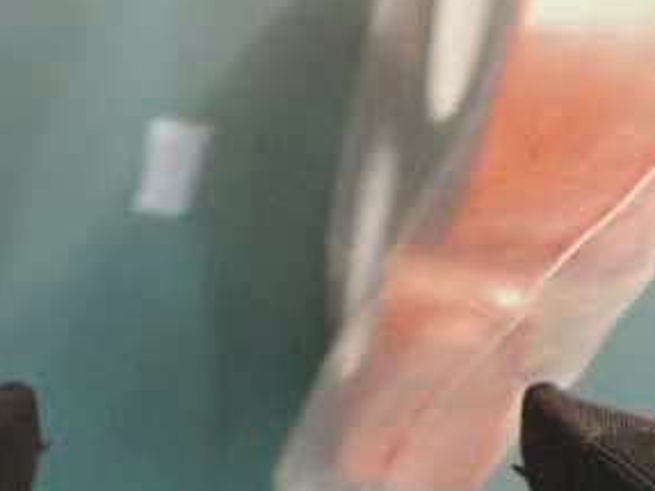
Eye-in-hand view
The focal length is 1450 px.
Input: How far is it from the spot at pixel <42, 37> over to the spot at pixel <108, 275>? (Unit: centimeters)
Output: about 3.8 cm
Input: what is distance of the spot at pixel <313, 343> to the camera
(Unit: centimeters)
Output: about 19.2 cm
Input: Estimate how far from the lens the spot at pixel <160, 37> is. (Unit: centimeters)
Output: about 20.7 cm
